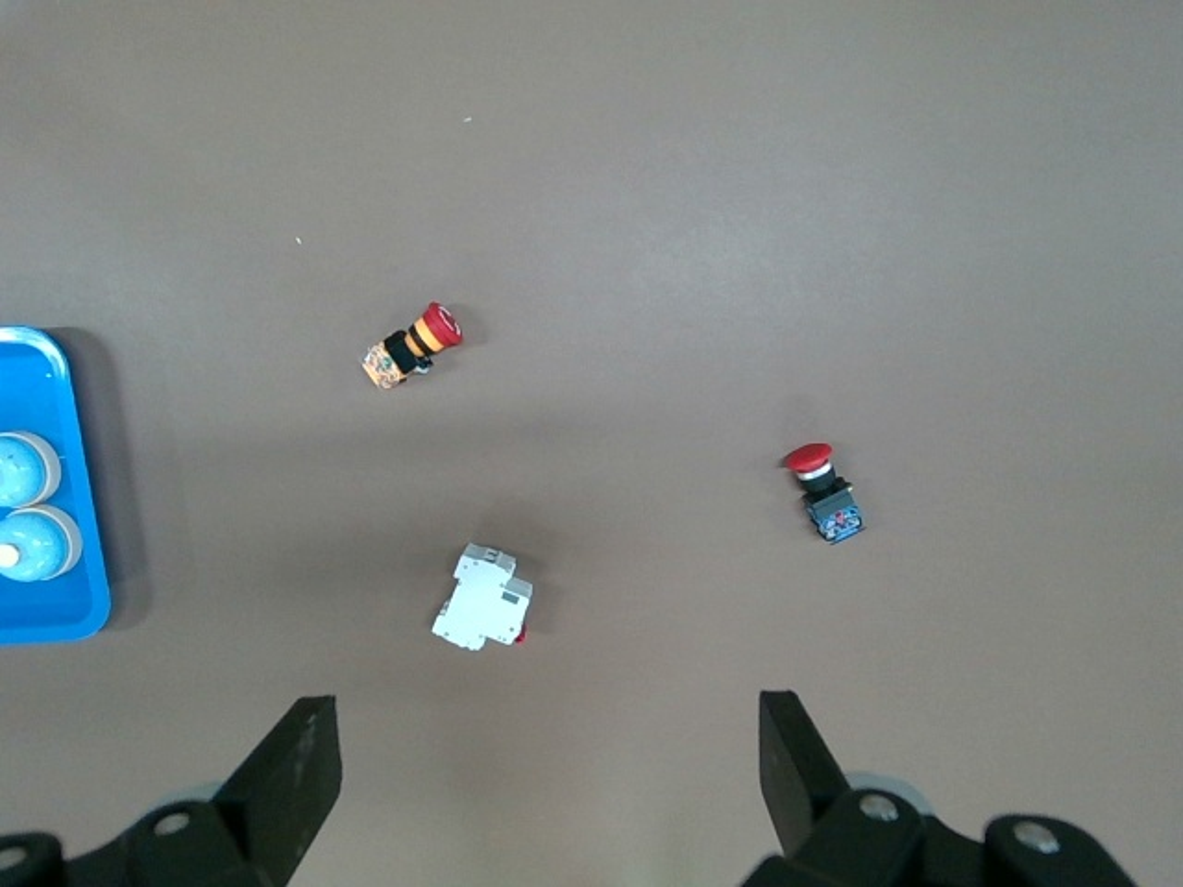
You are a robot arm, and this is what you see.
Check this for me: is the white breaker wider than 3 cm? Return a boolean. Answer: true
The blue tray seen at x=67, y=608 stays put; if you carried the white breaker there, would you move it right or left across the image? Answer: left
